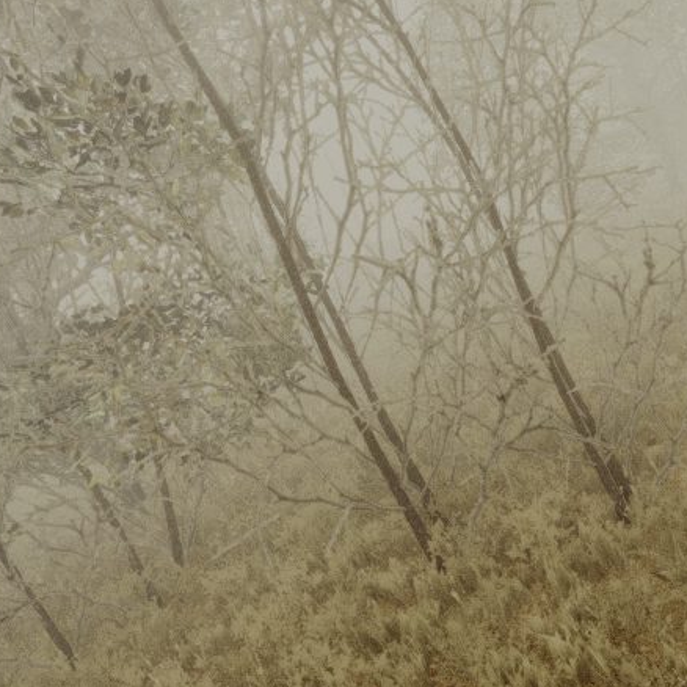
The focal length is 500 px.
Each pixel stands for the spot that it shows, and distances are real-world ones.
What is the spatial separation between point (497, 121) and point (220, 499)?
7117mm

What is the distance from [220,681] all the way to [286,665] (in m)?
1.08

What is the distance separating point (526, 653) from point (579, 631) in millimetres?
439

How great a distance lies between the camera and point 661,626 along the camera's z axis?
3833 millimetres

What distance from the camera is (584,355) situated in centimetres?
804

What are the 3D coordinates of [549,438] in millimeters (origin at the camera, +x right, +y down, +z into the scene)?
(2490, 1109, 5987)

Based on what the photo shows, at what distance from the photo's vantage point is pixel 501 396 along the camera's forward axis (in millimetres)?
3985

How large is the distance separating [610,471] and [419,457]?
3.05 m

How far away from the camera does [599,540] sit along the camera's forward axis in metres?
4.48

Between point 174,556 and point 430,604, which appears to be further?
point 174,556

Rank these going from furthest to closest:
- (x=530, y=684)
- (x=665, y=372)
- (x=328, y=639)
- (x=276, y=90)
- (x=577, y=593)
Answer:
(x=665, y=372) > (x=276, y=90) > (x=328, y=639) > (x=577, y=593) > (x=530, y=684)

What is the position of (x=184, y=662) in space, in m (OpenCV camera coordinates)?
(-1.66, 3.36, 5.90)

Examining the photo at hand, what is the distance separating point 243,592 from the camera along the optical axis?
6413 millimetres

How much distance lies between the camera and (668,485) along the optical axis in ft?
16.0

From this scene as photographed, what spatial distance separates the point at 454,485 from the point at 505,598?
66.2 inches

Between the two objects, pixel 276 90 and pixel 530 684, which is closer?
pixel 530 684

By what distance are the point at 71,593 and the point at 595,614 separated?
5.84 metres

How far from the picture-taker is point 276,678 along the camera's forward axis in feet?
16.7

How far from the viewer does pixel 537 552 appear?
4681 millimetres

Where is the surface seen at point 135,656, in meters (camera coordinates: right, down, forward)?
(-2.33, 3.52, 6.34)

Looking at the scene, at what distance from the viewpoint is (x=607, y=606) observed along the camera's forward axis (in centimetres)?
372

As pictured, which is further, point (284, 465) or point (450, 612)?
point (284, 465)

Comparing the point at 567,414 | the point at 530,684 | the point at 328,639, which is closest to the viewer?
the point at 530,684
